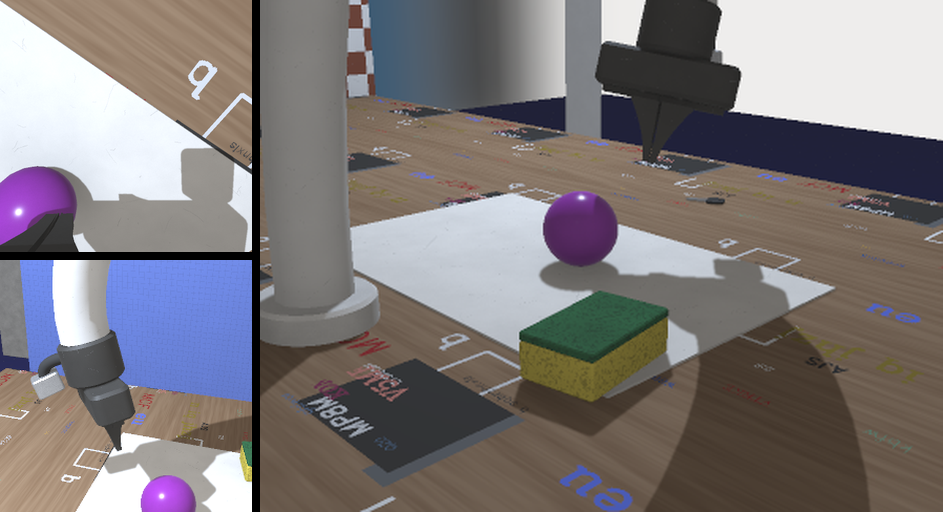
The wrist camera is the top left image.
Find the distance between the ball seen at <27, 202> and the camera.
0.136 meters.

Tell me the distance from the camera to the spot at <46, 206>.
Roughly 0.140 meters.

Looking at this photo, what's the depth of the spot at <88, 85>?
About 0.157 meters.

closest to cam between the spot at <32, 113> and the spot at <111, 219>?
Pretty sure it's the spot at <32, 113>.

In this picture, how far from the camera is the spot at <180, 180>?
0.175 meters.

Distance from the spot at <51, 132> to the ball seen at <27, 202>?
They're about 0.061 meters apart.

